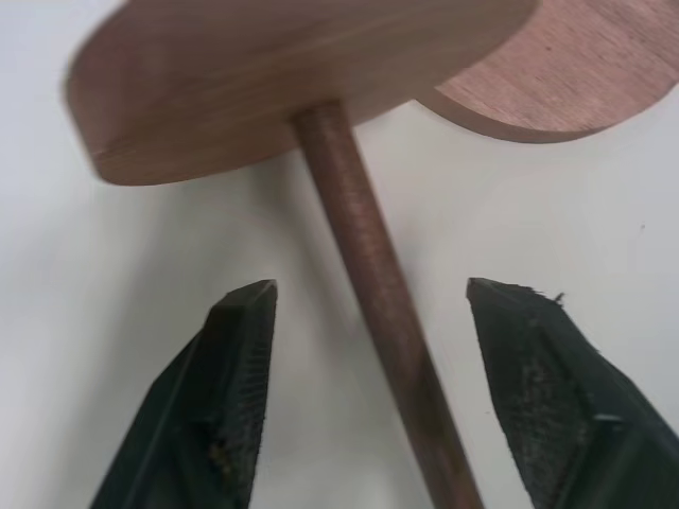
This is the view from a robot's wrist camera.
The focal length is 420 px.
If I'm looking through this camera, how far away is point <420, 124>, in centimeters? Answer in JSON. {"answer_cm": 16.0}
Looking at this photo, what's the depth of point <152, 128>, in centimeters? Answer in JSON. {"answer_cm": 7.3}
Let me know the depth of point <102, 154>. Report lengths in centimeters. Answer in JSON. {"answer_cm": 7.7}
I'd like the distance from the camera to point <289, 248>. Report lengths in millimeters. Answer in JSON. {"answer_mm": 145}
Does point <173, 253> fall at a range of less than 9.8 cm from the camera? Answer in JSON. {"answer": false}
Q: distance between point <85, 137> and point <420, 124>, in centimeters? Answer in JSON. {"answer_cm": 11.8}
